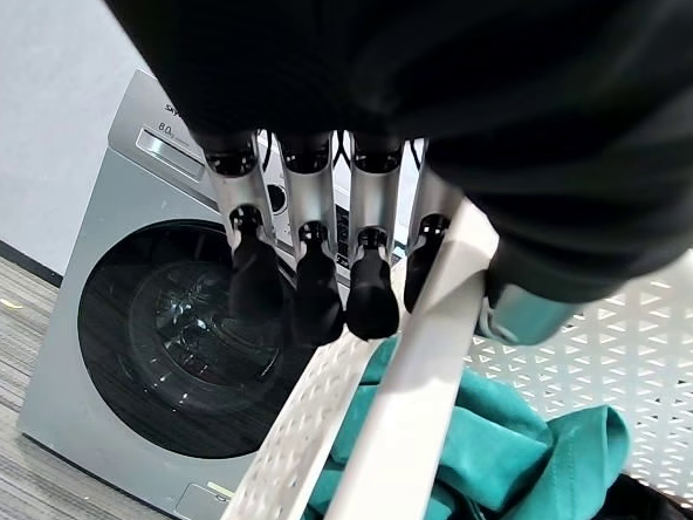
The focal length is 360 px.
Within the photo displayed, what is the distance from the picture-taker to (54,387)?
2.244 feet

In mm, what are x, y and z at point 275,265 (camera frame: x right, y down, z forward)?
(-21, 2, 109)

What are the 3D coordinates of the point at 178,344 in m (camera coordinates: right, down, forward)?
(-0.301, 0.153, 0.648)

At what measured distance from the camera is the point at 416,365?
0.262ft

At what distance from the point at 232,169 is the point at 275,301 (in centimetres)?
4.0

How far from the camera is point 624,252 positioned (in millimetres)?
68

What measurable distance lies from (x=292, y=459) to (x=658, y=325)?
17.2cm

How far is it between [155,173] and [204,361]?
32.7 centimetres

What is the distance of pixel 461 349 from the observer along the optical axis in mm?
87

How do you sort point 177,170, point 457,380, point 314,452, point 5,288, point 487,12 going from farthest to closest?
point 5,288 > point 177,170 > point 314,452 > point 457,380 > point 487,12

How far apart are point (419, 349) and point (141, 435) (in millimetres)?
794

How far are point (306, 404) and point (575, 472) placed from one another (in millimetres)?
133

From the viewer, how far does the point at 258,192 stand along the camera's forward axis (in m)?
0.114

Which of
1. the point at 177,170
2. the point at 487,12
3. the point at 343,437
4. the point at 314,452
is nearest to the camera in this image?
the point at 487,12

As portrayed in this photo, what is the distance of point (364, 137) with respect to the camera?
0.099m

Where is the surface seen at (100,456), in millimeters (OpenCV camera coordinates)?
(-489, 390, 704)

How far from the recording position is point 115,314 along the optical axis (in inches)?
25.05

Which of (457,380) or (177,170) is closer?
(457,380)

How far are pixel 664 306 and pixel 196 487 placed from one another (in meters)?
0.818

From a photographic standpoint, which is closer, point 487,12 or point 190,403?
point 487,12

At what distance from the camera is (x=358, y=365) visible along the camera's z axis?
0.131 meters

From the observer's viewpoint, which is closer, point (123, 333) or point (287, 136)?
point (287, 136)

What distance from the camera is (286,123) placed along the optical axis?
7.5 centimetres
